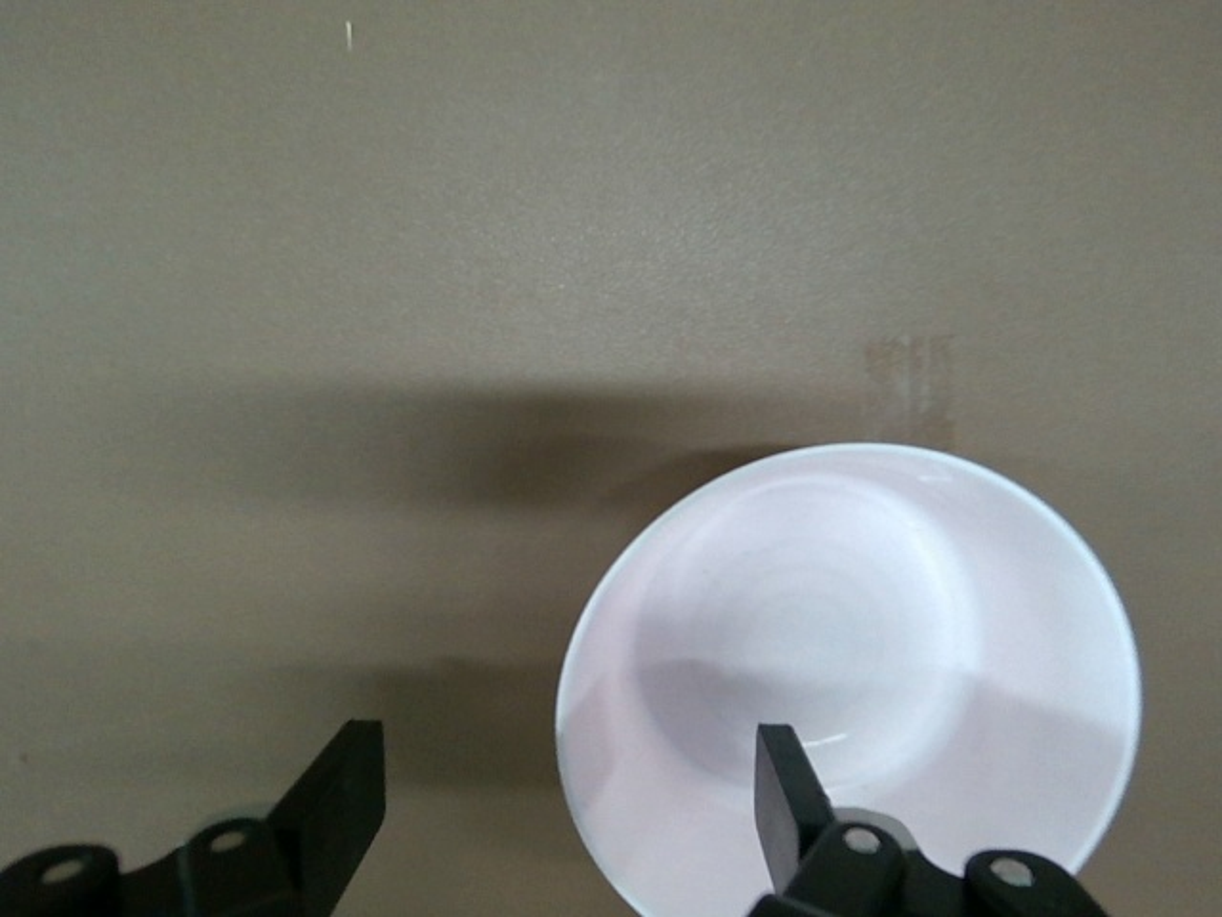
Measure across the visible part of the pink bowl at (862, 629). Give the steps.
Actual span ≈ 12.1 cm
Edges: (557, 710), (1132, 635)
Span in pixels = √((1132 - 557)² + (710 - 635)²) = 580 px
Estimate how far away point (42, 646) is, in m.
0.193
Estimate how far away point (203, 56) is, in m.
0.173
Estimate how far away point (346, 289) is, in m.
0.180
